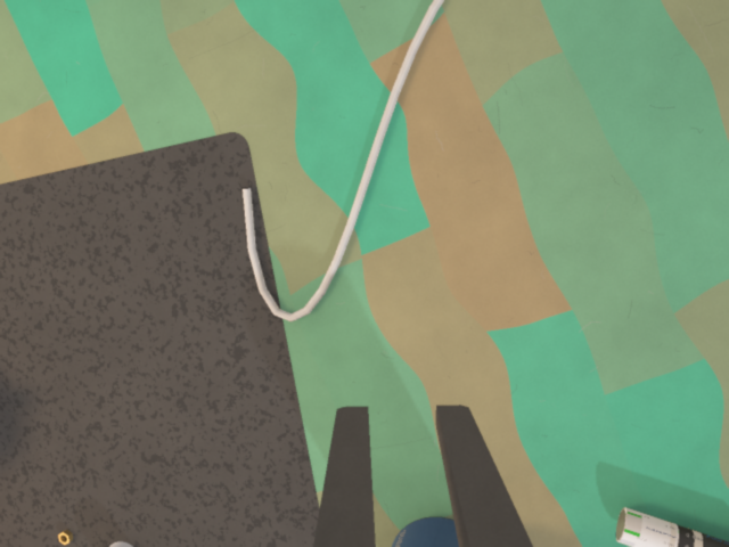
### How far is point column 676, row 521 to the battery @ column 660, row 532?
0.022m

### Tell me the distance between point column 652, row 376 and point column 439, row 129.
0.199m

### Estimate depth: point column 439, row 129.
0.396m

